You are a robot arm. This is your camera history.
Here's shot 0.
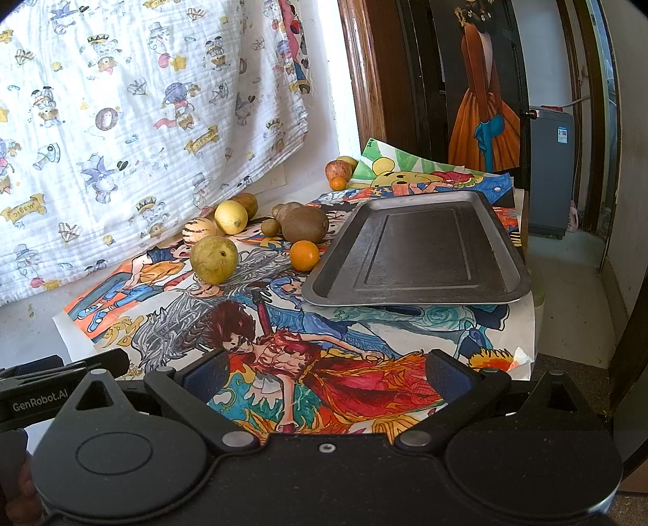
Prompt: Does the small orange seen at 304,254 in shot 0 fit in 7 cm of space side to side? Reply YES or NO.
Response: YES

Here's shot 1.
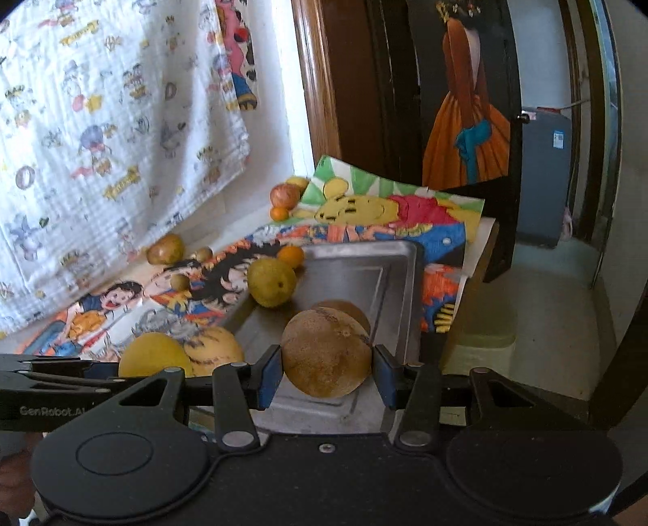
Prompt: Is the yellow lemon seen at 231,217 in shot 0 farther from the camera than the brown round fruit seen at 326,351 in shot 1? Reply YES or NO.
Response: YES

